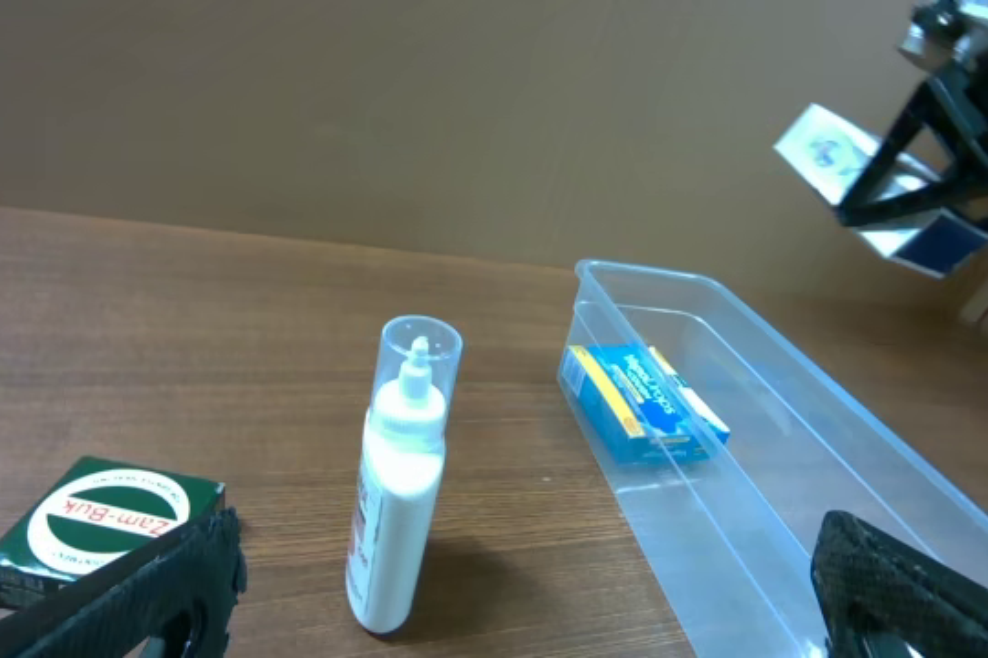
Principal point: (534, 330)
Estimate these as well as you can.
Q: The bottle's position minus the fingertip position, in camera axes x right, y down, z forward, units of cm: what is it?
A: -4.5, 1.3, 11.9
